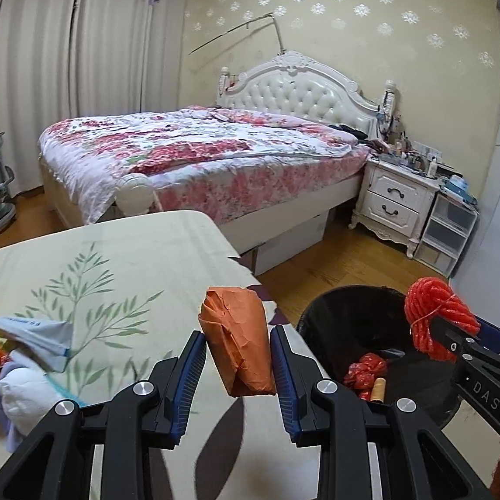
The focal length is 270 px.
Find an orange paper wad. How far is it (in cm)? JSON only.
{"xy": [232, 315], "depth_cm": 11.4}
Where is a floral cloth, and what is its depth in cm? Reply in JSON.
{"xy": [224, 163], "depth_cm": 76.8}
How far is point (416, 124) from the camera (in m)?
1.461
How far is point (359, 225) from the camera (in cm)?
187.0
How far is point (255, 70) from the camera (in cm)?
211.8
